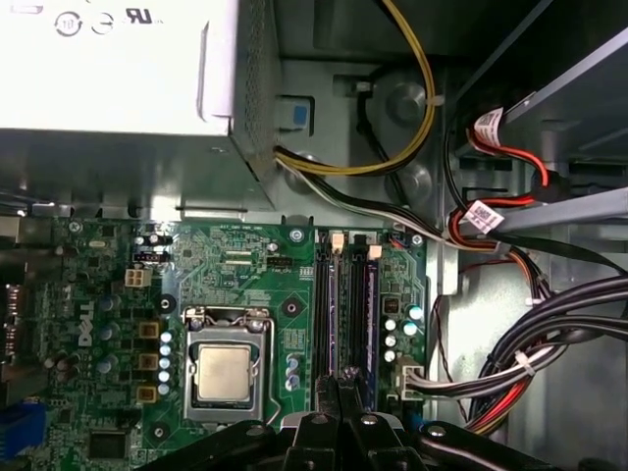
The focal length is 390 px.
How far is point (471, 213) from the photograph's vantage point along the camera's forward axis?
17.2 cm

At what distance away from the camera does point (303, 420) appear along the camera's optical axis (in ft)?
0.353

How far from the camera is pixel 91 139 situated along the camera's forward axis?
100 millimetres

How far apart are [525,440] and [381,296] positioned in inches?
5.45

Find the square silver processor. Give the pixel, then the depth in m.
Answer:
(224, 375), 0.223 m

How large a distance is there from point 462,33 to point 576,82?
0.090 m

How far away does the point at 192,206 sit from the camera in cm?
23.5

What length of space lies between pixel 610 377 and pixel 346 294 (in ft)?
0.618

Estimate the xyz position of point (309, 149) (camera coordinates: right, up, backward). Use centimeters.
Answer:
(-0.3, 5.7, -24.7)

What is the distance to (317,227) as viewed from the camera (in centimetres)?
23.5

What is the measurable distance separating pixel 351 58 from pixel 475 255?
149mm

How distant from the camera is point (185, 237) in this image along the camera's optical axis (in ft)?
0.762

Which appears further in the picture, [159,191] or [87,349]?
[87,349]

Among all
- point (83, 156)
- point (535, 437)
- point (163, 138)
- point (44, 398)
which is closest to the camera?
point (163, 138)

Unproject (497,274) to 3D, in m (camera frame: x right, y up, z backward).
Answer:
(0.118, -0.022, -0.250)

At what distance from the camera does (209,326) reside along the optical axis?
0.741ft

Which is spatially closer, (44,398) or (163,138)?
(163,138)

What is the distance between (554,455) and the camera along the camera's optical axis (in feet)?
0.818
